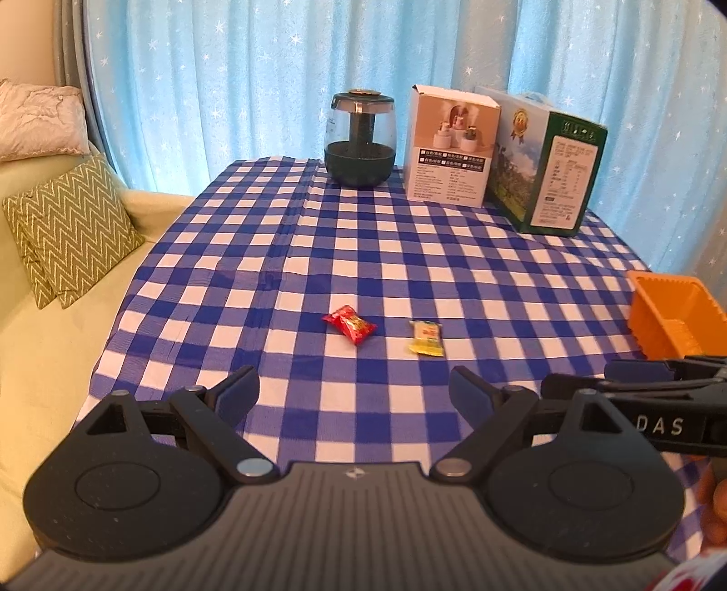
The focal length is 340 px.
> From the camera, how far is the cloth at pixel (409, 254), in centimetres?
42.4 cm
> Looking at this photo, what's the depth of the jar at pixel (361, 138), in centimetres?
54.9 cm
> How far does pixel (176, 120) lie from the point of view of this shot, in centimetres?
90.7 cm
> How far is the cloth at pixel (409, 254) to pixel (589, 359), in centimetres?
25.5 cm
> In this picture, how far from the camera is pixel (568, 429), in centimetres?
6.5 cm
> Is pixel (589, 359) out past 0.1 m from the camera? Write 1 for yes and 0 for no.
1
